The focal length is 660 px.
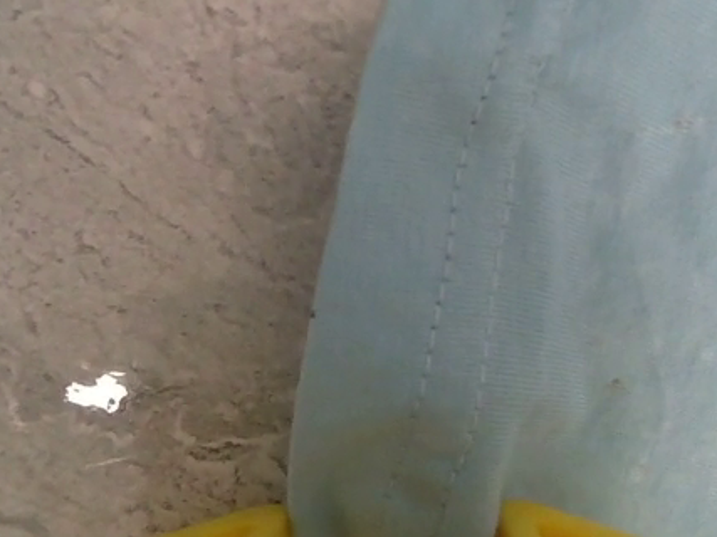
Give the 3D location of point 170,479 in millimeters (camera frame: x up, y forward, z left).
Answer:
(-28, 88, 25)

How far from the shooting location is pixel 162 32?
0.077 metres

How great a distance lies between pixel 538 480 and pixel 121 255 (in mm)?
62

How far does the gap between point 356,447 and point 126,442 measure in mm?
31

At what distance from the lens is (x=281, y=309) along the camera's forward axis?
8.4 cm

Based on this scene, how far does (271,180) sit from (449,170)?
0.022 m

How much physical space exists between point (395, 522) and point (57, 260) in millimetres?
52

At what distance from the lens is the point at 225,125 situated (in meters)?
0.079

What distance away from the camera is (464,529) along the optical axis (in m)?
0.079

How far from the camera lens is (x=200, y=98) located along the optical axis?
0.078m

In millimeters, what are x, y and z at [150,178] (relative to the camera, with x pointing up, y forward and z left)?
(11, 80, 25)

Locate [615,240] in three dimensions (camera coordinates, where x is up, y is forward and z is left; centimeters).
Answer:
(0.3, 8.2, -3.3)

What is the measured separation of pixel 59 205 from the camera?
0.263 ft

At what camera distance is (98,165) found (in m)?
0.079

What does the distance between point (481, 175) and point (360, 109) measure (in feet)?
0.052

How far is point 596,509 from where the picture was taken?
0.090 m

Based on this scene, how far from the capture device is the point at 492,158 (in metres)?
0.076

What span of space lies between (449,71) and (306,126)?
1.8 centimetres
